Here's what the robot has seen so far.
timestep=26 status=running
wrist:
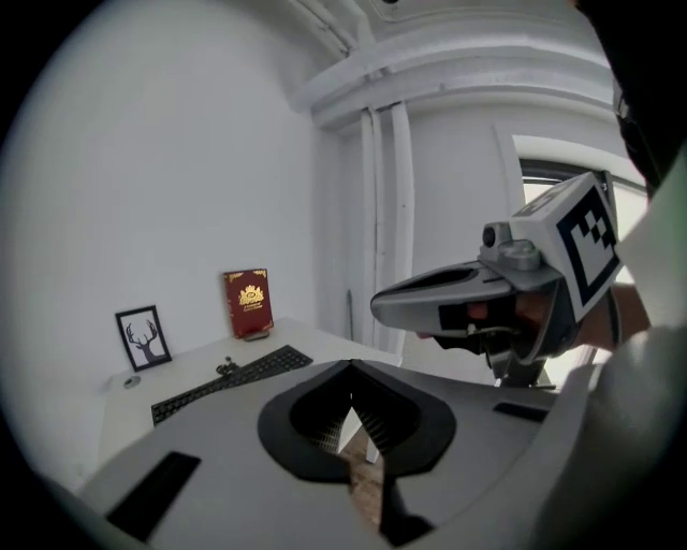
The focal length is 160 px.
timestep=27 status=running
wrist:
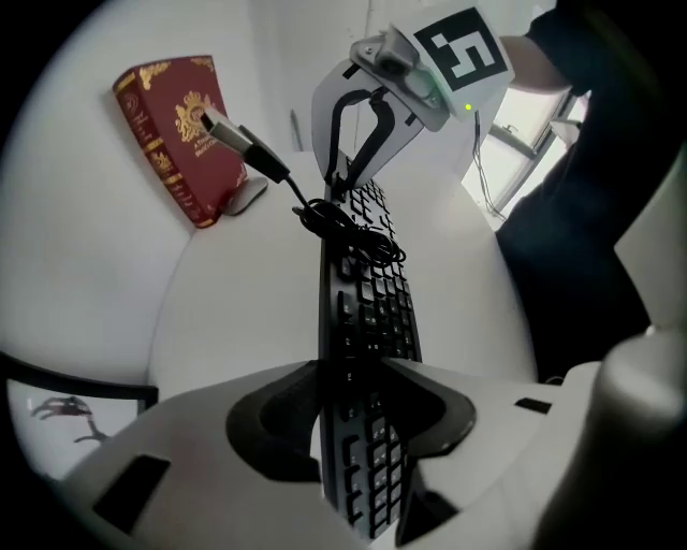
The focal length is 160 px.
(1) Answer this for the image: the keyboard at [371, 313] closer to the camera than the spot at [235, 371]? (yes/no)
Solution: Yes
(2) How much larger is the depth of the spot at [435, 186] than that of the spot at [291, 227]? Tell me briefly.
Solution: Close to 4.0 in.
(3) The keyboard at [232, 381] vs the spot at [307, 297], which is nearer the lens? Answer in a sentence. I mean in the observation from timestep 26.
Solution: Pretty sure it's the keyboard at [232, 381].
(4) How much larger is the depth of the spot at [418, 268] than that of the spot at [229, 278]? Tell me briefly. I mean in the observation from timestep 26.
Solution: 14.0 in behind.
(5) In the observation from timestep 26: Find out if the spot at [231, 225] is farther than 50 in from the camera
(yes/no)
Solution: No
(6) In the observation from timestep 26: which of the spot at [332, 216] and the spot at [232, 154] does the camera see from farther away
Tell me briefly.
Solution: the spot at [332, 216]
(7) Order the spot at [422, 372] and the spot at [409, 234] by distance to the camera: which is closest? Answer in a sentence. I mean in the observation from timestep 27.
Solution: The spot at [422, 372] is in front.
